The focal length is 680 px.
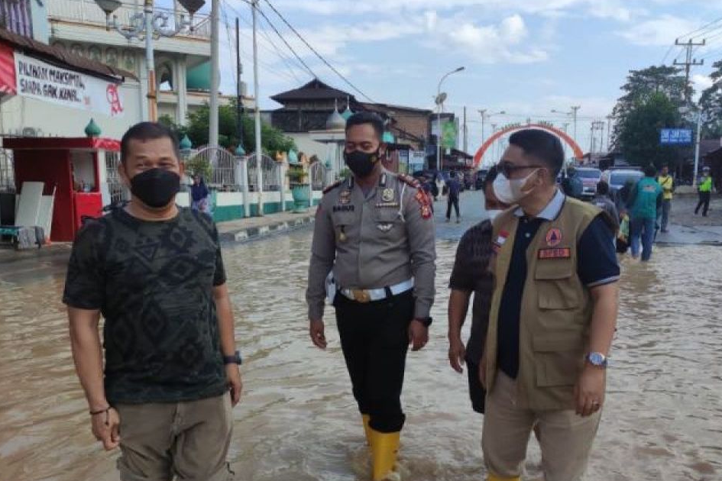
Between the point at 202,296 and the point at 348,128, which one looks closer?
the point at 202,296

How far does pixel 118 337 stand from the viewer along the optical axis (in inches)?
94.8

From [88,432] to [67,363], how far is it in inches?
64.8

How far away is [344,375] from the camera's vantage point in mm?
5361

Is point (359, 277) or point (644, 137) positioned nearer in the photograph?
point (359, 277)

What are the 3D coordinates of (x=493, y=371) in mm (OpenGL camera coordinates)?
(541, -533, -2748)

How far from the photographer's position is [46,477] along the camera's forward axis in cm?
359

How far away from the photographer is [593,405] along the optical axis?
96.2 inches

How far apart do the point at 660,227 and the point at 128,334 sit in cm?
1679

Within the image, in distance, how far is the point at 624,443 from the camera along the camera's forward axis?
3926 mm

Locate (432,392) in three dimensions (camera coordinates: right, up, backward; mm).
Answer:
(529, -1116, -4980)

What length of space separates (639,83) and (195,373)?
7679 centimetres

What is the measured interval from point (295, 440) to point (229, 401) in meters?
1.58

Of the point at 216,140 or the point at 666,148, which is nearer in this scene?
the point at 216,140

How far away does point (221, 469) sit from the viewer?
2.51 metres

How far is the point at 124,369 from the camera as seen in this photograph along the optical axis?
2.43 metres

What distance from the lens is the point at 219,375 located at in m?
2.52

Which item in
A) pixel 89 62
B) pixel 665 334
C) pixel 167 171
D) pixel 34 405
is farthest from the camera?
pixel 89 62

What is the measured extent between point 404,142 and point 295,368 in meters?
51.9

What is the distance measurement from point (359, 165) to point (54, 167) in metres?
12.1

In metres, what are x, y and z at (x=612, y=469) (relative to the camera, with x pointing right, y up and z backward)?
(1.35, -1.23, -3.59)

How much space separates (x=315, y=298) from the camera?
12.0 feet

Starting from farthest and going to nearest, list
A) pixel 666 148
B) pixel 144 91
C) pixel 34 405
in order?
1. pixel 666 148
2. pixel 144 91
3. pixel 34 405
